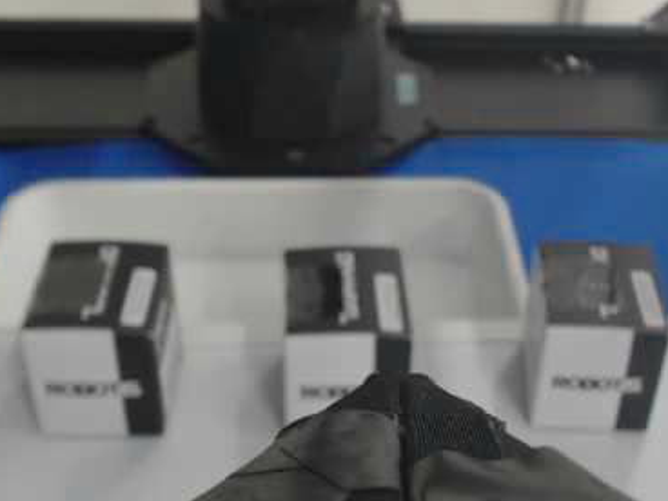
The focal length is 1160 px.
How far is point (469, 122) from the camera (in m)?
0.843
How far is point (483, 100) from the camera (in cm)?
87.7
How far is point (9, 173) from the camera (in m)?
0.766
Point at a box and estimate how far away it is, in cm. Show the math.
Position in the image: (102, 329)
Endpoints: (101, 244), (101, 434)
Apparent size = 434 − 244 = 190 px
True size ≈ 7.8 cm
Distance = focal length × true size ÷ apparent size = 1160 × 7.8 ÷ 190 = 47.6 cm
